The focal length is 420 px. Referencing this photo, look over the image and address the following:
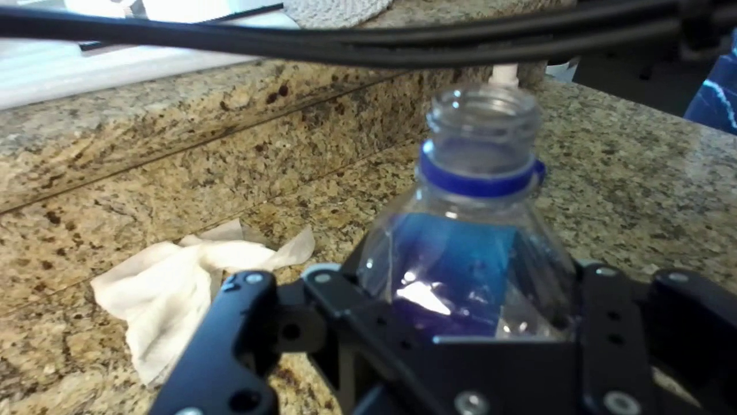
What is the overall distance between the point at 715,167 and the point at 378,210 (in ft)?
1.069

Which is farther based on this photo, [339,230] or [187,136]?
[339,230]

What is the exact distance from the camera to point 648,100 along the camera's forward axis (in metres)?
2.297

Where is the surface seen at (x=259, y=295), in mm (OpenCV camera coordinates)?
(-29, 23, 109)

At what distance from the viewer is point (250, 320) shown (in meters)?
0.100

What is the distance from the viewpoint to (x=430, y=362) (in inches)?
3.10

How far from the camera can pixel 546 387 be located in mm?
83

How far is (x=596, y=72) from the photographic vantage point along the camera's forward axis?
2.630 metres

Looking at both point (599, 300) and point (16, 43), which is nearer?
point (599, 300)

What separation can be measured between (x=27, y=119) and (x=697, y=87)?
117.96 inches

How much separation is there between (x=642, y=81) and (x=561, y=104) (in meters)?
2.459

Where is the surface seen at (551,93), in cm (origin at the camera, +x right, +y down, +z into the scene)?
(23.3, -14.8, 54.6)

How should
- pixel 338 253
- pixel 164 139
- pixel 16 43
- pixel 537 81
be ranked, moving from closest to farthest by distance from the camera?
pixel 164 139, pixel 338 253, pixel 16 43, pixel 537 81

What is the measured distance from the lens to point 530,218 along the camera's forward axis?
0.484 feet

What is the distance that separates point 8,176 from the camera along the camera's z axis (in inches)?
10.30

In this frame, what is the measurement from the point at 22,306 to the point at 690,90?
9.715 ft

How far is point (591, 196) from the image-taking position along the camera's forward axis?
1.264 ft

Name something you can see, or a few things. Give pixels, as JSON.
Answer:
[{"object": "clear plastic bottle", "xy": [470, 230]}]
